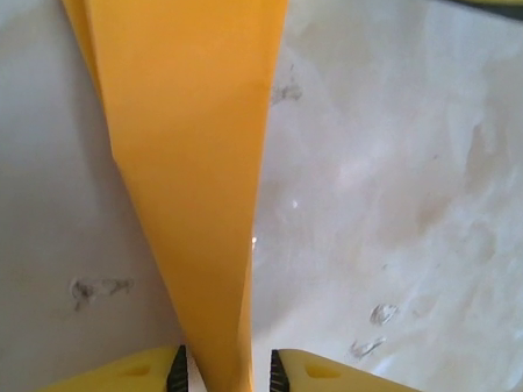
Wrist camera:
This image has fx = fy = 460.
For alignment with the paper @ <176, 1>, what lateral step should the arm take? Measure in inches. 0.4 inches left
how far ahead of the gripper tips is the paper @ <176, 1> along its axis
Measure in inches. about 0.8 inches
